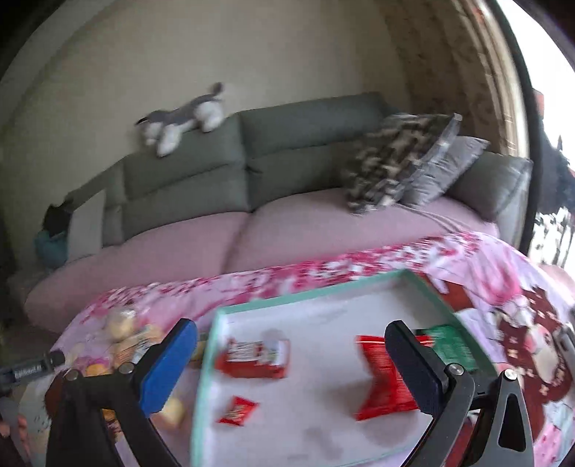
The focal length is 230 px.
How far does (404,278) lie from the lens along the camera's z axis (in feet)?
0.997

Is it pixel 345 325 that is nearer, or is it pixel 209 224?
pixel 345 325

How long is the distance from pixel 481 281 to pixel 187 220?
1.048 meters

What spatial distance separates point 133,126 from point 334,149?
4.270 ft

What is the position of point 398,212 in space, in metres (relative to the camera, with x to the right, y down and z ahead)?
(0.290, -0.061, 0.545)

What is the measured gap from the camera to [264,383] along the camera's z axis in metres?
0.207

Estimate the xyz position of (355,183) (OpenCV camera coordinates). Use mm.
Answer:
(192, -145, 616)

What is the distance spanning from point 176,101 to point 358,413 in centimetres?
159.7

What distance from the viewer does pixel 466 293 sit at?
254 millimetres

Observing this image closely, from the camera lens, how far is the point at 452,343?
167 millimetres

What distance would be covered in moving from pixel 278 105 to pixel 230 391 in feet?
3.960

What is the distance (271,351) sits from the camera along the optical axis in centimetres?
22.1

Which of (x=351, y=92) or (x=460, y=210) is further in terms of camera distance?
(x=351, y=92)

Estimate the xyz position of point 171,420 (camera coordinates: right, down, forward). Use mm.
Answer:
(-121, 187, 148)

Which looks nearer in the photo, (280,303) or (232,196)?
(280,303)

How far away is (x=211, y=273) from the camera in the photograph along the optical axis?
53.9cm

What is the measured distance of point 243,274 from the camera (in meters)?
0.451

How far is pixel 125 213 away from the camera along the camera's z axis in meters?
1.069

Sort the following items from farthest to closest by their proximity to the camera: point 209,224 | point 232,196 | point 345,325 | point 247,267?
point 232,196, point 209,224, point 247,267, point 345,325

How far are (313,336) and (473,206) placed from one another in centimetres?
62.3

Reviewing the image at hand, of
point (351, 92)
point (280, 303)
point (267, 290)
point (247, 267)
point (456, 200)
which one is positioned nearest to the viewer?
point (280, 303)

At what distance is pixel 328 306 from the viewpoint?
307 mm

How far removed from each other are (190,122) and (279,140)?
20.90 inches
